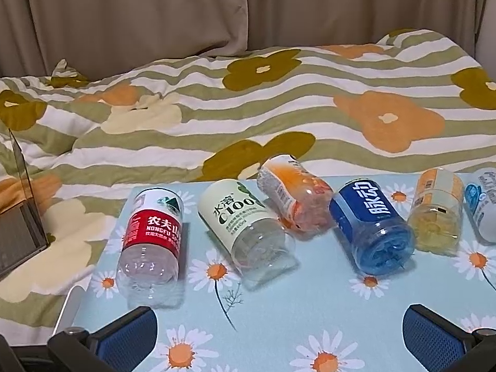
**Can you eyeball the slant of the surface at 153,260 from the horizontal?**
64 deg

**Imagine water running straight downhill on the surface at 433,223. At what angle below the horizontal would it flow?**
87 deg

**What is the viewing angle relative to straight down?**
51 deg

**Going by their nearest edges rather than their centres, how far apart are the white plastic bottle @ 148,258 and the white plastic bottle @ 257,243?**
2.2 centimeters

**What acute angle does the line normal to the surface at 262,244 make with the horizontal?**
19 deg

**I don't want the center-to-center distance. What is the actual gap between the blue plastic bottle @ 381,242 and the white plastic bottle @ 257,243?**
4.5 centimeters

